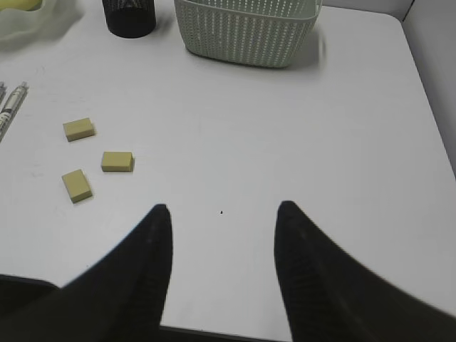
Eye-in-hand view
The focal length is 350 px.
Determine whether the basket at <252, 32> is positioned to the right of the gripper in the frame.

Yes.

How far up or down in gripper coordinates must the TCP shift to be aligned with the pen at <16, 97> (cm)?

down by 4.0

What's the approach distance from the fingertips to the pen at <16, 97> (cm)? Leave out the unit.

33.6

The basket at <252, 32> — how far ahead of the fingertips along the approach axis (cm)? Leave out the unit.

38.9

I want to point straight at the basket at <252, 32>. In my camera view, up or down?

up

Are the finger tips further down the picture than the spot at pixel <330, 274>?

No.

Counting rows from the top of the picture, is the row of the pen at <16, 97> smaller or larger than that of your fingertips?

Smaller.

